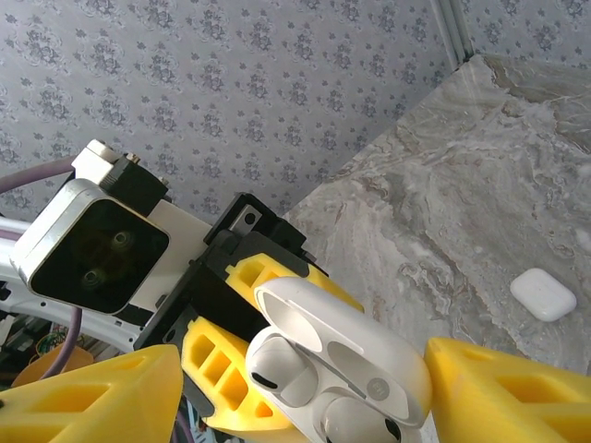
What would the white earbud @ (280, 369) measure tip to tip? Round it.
~2 centimeters
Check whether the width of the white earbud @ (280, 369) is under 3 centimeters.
yep
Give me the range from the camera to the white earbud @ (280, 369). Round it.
~11 centimeters
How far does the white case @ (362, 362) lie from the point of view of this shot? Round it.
~10 centimeters
